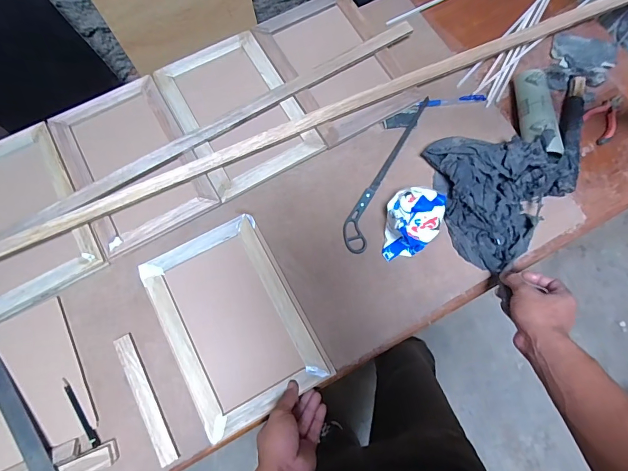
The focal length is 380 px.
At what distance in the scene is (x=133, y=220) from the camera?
63.4cm

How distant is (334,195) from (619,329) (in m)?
1.323

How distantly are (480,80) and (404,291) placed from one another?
44.9cm

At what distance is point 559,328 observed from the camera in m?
0.473

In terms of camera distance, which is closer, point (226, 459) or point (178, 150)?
point (178, 150)

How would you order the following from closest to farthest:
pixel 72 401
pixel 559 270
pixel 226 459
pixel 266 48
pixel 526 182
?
pixel 72 401, pixel 526 182, pixel 266 48, pixel 226 459, pixel 559 270

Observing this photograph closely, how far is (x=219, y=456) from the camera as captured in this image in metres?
1.220

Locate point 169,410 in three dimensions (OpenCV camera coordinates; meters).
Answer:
(-0.218, 0.262, 0.566)

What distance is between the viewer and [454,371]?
131.0cm

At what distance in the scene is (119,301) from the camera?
0.616 meters

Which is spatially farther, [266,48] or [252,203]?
[266,48]

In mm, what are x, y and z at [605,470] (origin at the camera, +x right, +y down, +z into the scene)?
(283, 229, 371)

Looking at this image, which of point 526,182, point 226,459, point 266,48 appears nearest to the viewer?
point 526,182

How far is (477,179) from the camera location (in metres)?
0.631

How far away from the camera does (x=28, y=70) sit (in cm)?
84.5

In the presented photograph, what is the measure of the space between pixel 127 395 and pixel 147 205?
0.981ft

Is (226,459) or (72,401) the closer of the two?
(72,401)

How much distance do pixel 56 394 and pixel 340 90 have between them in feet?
2.246

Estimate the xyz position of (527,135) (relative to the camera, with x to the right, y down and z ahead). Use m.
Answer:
(0.369, -0.173, 0.660)

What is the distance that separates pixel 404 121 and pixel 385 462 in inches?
21.90

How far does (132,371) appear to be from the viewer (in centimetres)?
57.8

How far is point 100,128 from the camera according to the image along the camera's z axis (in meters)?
0.691

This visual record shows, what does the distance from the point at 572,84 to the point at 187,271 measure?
788mm
